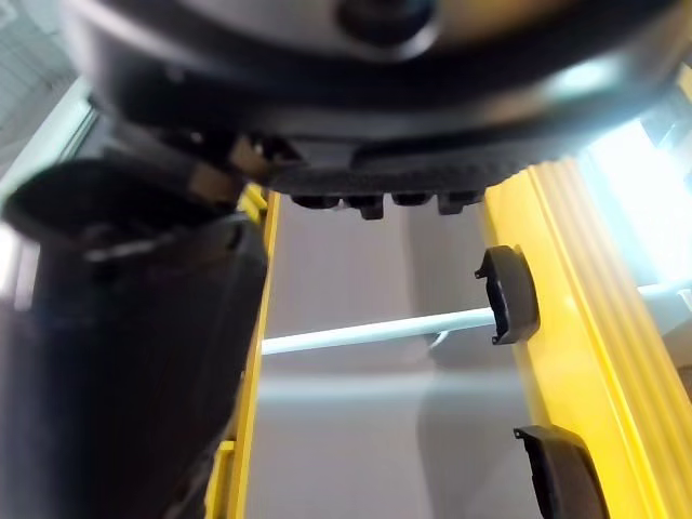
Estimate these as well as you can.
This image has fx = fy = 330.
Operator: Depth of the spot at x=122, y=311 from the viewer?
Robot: 4.1 cm
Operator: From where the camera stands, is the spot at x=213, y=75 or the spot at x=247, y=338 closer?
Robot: the spot at x=213, y=75
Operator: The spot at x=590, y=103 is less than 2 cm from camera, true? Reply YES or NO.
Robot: NO
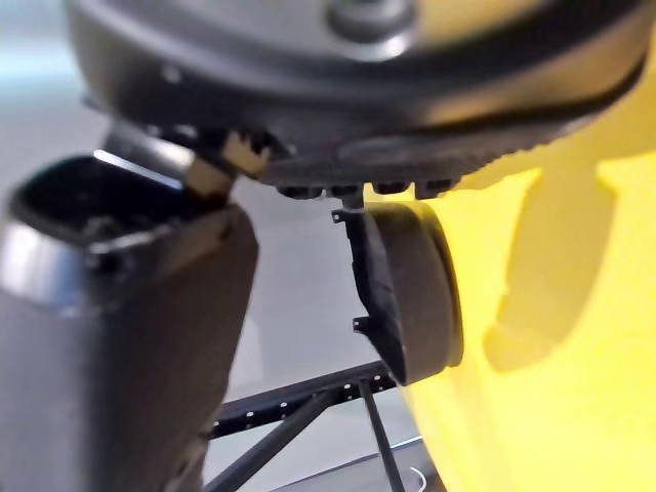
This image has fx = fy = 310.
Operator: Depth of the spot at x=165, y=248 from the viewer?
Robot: 4.7 cm
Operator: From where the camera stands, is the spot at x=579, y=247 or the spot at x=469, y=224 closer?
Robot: the spot at x=579, y=247
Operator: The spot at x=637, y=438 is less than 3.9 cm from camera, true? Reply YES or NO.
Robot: NO
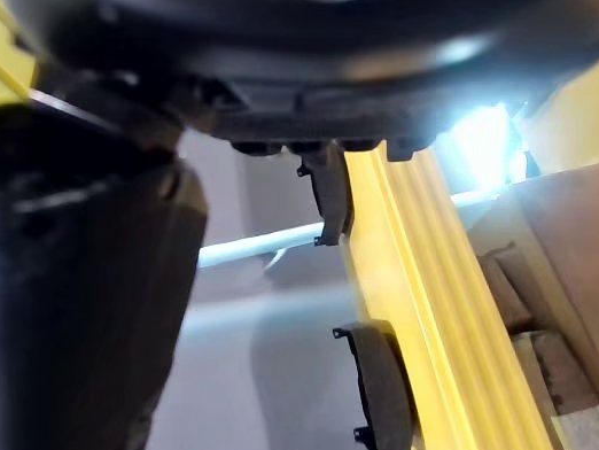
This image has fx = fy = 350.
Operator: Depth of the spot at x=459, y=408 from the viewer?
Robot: 20.1 cm
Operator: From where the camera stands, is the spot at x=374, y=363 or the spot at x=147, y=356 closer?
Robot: the spot at x=147, y=356
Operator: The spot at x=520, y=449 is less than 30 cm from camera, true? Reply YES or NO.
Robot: YES
